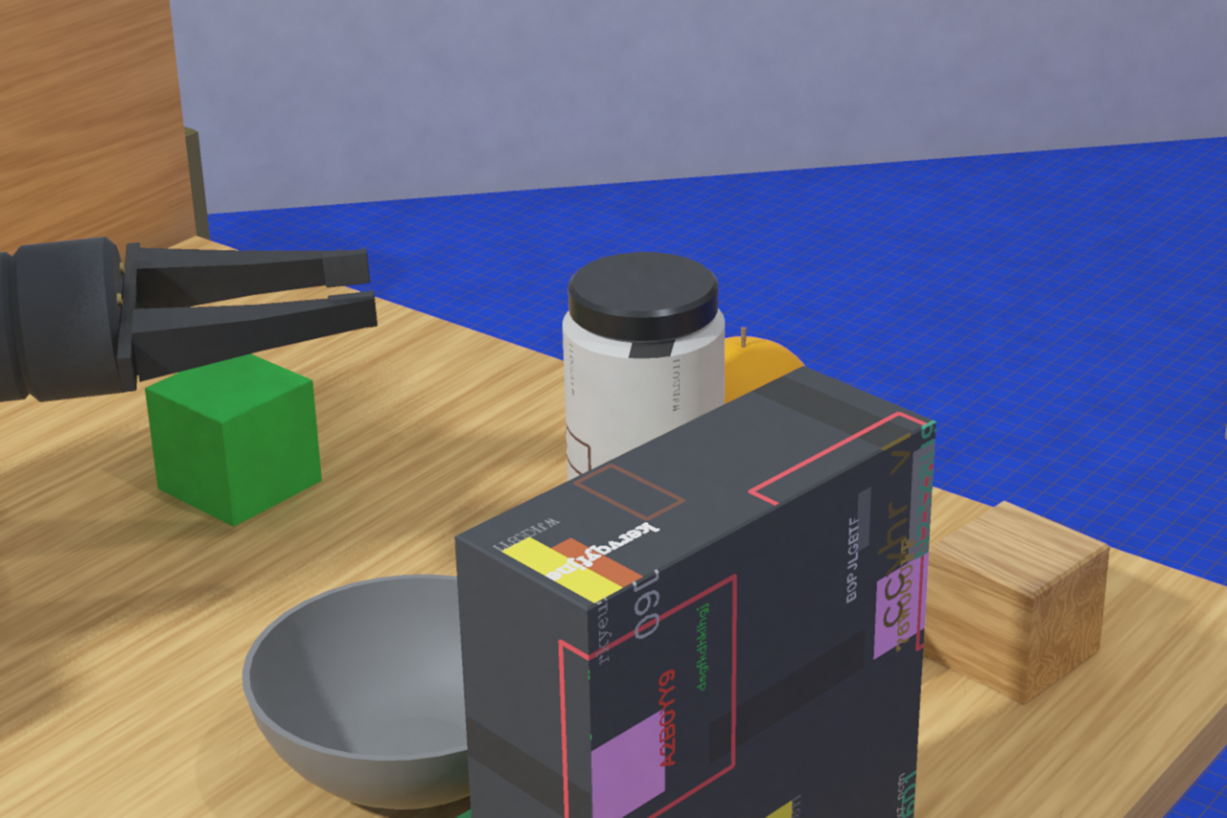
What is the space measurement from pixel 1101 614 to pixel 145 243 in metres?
0.679

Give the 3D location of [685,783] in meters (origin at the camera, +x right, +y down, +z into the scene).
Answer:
(0.023, 0.121, 0.720)

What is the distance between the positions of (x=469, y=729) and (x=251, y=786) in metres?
0.211

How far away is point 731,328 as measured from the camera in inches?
128.04

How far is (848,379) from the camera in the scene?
3.102 metres

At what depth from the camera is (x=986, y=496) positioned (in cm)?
281.4

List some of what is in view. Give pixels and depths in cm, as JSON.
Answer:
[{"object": "block", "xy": [1015, 601], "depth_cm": 92.6}]

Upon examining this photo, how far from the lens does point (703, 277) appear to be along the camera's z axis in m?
0.972

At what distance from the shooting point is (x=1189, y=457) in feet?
9.490

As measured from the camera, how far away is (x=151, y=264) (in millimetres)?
946

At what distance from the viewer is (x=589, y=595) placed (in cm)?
66.1

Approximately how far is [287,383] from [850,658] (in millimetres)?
418

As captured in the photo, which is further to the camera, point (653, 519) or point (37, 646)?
point (37, 646)

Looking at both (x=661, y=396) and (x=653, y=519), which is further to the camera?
(x=661, y=396)

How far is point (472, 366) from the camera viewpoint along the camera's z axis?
1233 mm

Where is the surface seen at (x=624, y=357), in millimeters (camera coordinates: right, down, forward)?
(5, -22, 949)

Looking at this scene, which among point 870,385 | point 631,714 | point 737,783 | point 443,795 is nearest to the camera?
point 631,714

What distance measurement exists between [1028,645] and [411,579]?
0.852 feet
